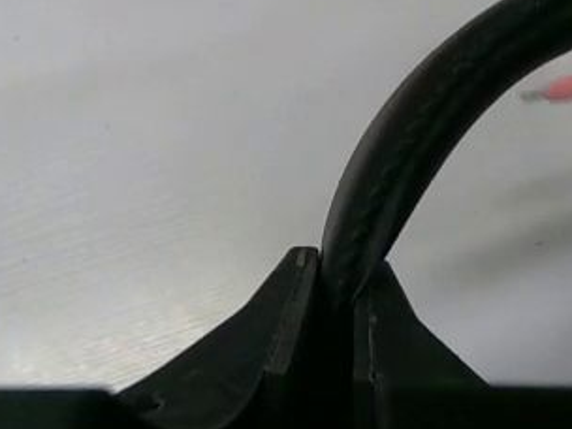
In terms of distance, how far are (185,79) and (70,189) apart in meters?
0.094

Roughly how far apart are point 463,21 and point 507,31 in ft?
1.232

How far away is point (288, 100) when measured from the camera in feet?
1.503

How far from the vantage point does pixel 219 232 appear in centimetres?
44.2

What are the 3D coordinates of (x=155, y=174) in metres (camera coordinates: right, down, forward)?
(-0.076, -0.024, 0.449)

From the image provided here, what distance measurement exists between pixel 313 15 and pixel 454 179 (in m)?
0.138

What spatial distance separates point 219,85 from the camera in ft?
1.510

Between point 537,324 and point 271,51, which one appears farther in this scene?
point 271,51

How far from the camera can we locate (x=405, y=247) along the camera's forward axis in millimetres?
438

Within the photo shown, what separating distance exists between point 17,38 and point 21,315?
168mm

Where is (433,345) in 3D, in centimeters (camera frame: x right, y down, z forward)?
(1.9, 1.7, 9.3)

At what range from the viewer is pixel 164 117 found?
45.6 centimetres

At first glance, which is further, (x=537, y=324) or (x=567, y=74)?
(x=567, y=74)

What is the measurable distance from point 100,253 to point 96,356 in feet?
0.191

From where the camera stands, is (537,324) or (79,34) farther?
(79,34)

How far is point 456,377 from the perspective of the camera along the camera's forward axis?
8.2 centimetres

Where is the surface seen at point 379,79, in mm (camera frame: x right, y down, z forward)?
(59, -85, 461)

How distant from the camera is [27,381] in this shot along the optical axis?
0.425 meters

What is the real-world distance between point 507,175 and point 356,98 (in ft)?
0.346

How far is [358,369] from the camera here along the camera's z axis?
88 millimetres

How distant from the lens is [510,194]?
445 millimetres
